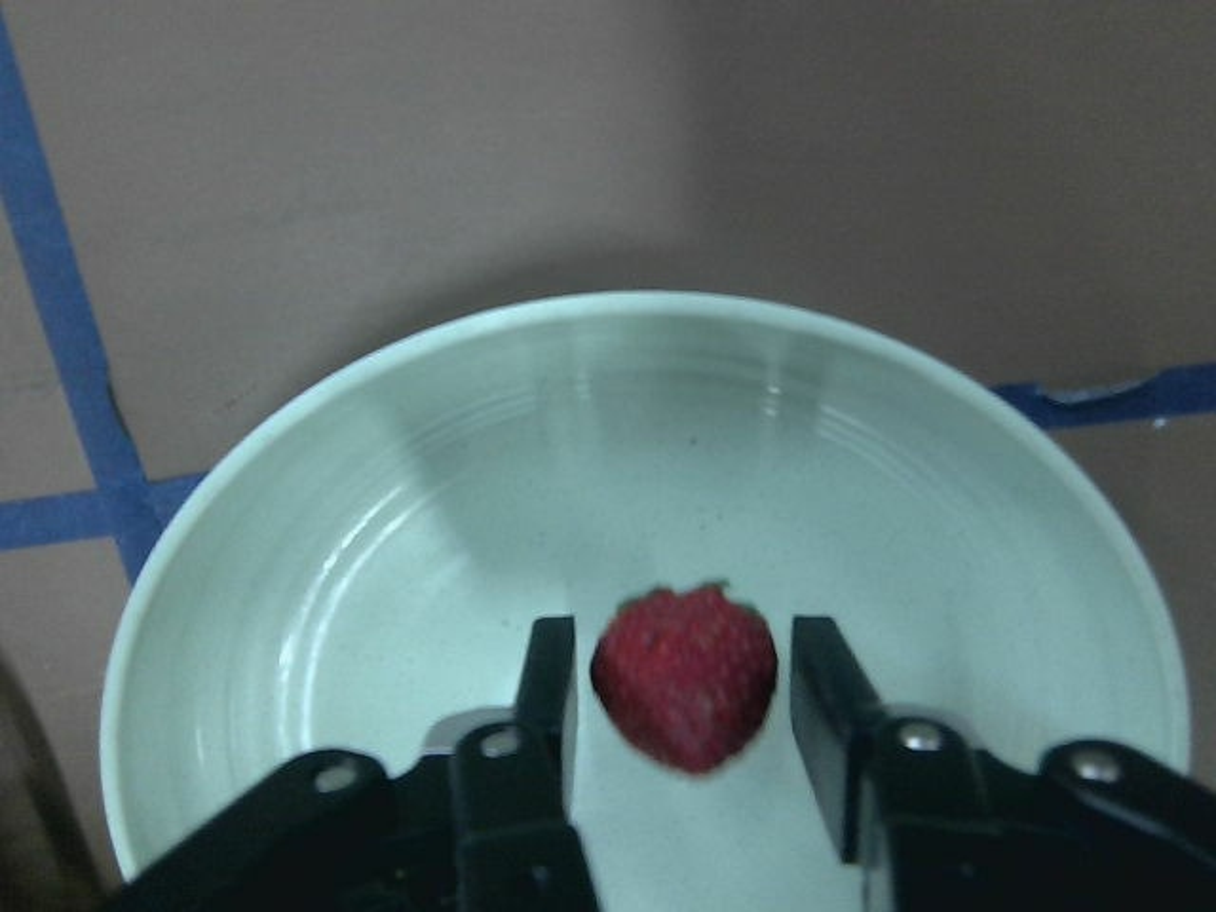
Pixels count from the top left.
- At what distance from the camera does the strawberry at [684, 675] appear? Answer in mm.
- 143mm
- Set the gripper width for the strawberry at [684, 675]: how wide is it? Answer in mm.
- 30mm
